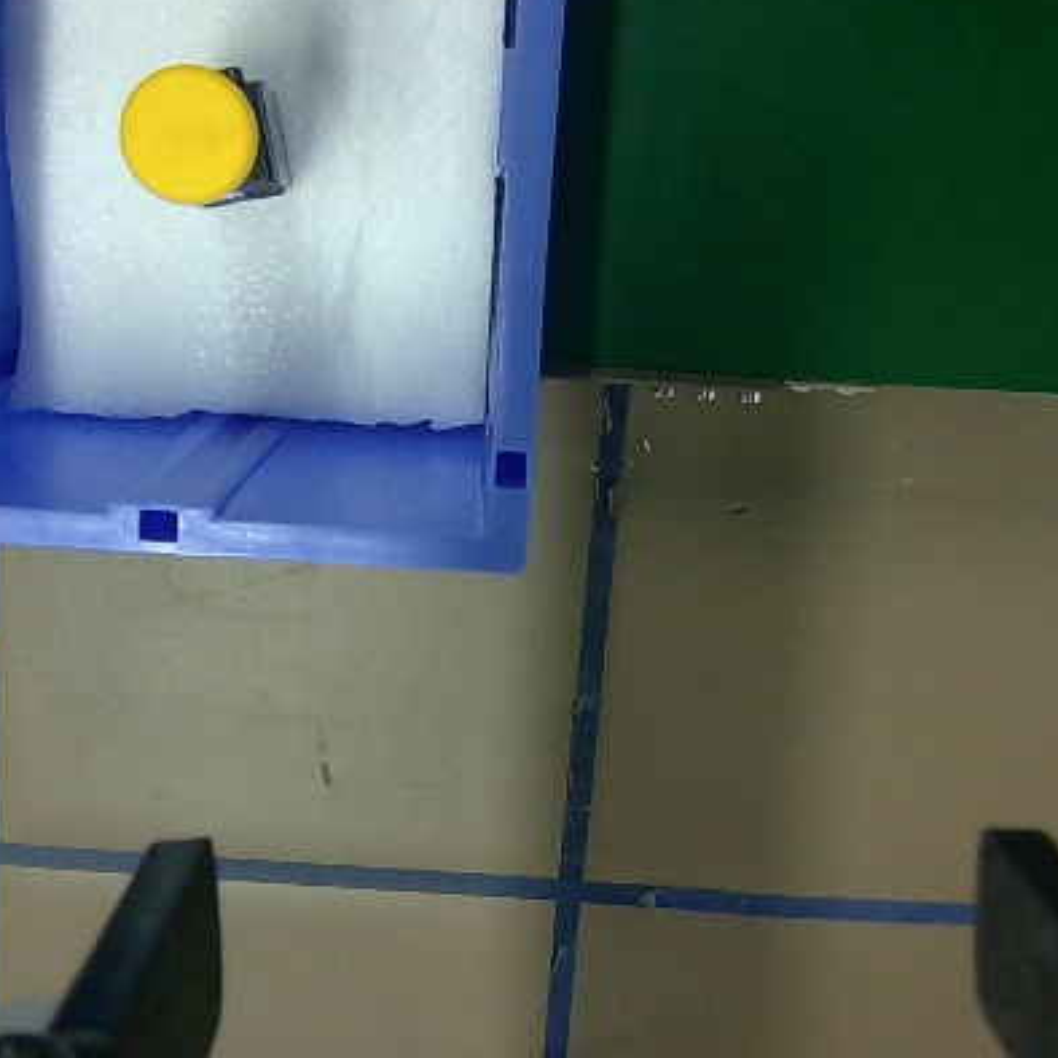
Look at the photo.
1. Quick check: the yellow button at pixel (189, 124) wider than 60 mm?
no
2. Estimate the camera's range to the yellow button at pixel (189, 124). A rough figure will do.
346 mm
